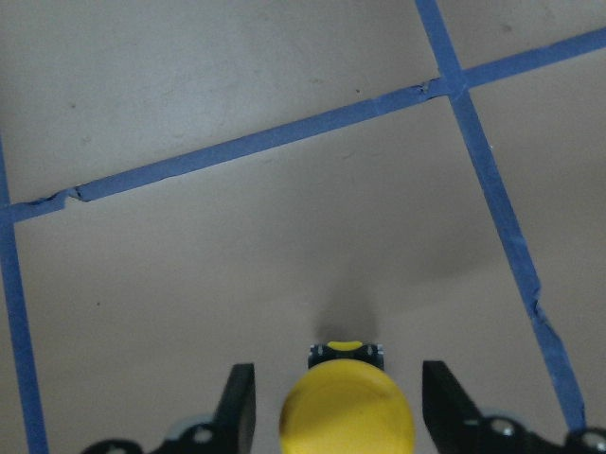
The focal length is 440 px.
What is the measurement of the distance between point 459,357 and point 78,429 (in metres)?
0.181

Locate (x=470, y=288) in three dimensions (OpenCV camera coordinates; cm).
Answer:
(7.4, 2.8, 19.9)

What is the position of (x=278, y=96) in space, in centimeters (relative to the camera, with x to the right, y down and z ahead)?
(-1.3, -6.7, 22.5)

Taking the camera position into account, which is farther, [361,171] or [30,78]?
[30,78]

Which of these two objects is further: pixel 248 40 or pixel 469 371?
pixel 248 40

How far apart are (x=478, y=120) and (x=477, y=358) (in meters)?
0.111

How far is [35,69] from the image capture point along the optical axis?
0.244 meters

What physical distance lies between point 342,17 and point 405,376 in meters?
0.180

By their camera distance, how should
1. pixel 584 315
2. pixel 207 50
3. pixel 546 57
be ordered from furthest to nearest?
pixel 207 50 → pixel 546 57 → pixel 584 315

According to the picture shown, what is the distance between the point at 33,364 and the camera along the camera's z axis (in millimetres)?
217

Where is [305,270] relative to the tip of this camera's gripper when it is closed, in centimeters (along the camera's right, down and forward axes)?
(-1.2, -3.7, 4.9)

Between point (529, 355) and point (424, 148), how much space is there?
0.104 m

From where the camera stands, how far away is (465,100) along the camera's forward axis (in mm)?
213

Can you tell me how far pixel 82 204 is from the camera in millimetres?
227

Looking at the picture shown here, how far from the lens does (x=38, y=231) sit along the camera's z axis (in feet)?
0.748

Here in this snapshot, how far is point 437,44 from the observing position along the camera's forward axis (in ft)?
0.719

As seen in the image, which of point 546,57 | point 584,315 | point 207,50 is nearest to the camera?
point 584,315

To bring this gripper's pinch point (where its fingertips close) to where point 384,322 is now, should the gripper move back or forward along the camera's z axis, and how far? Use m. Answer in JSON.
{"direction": "forward", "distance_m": 0.041}

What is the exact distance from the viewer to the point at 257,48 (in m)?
0.230

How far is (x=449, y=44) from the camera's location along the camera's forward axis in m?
0.219

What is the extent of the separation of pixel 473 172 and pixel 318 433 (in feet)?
0.454

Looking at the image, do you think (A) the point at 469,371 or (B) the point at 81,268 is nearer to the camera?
(A) the point at 469,371

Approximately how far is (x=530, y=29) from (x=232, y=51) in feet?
0.491

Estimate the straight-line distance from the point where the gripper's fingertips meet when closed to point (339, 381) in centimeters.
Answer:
3.1

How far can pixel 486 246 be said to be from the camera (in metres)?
0.201

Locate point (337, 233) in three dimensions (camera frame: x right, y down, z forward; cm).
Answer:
(1.5, 0.3, 21.0)

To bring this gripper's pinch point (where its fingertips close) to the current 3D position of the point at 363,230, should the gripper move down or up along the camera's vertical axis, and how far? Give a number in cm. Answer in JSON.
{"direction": "up", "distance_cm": 5.6}
